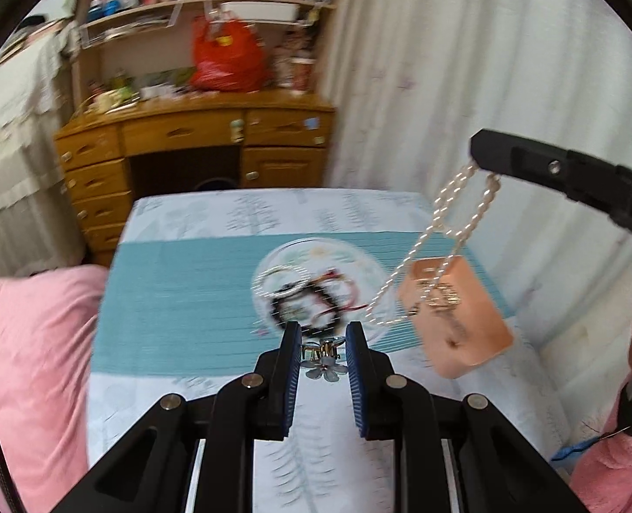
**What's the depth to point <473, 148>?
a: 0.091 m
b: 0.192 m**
a

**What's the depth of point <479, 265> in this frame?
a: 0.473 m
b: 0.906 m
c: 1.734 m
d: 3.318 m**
a

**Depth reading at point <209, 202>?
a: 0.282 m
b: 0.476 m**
b

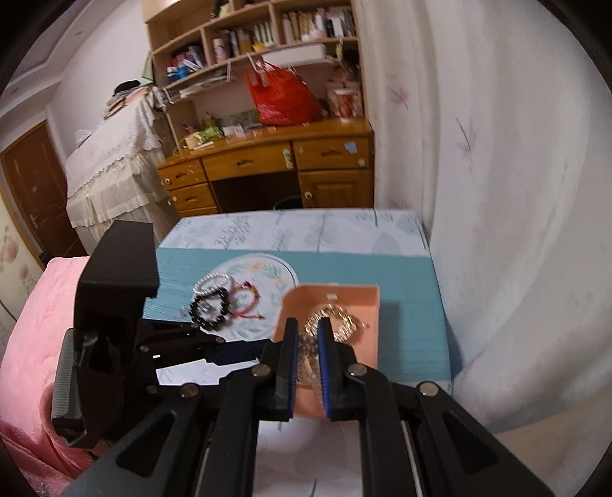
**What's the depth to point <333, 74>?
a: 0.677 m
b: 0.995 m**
b

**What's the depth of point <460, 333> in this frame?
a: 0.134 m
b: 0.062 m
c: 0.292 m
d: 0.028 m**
c

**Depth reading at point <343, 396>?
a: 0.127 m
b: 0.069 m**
b

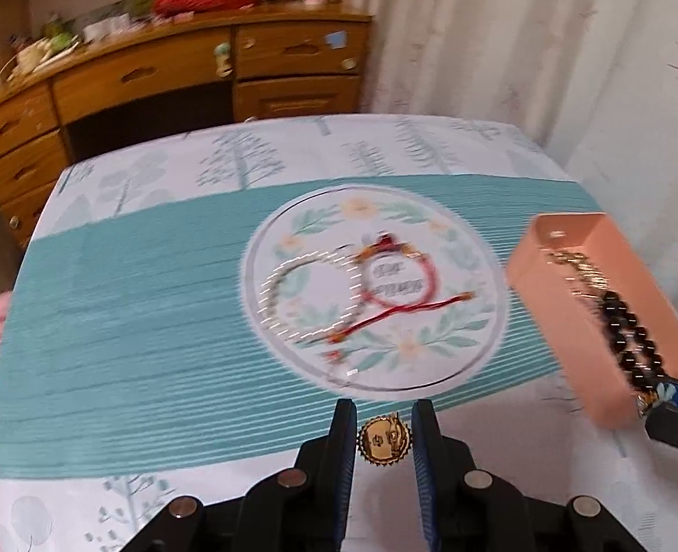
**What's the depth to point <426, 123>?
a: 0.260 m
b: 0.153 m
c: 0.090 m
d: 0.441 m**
d

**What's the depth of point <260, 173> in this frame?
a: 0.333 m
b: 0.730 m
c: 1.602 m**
a

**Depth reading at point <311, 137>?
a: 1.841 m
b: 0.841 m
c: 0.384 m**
c

